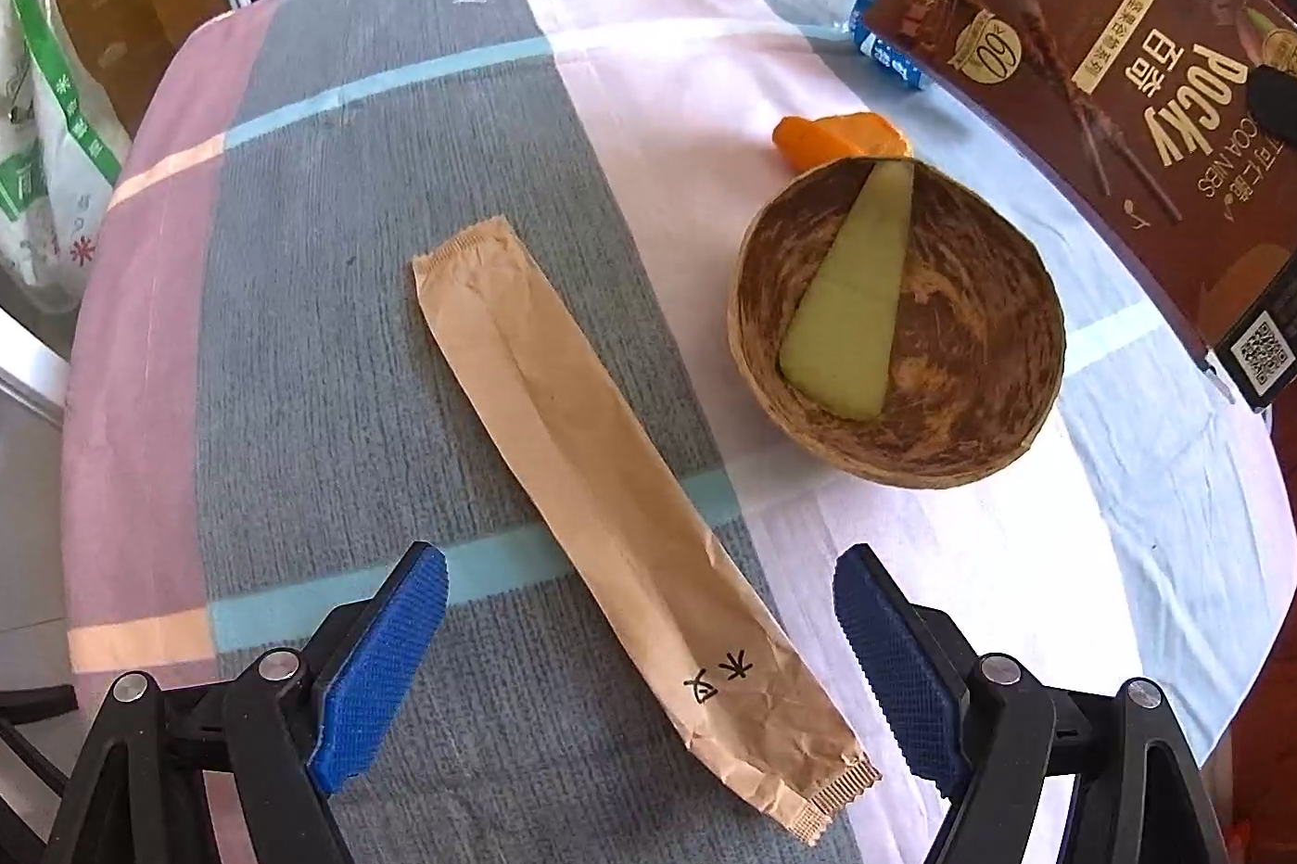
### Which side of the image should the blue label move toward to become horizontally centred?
left

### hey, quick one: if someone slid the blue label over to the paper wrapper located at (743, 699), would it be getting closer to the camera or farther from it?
closer

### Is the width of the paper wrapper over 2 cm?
Yes

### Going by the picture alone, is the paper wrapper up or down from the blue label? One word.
down

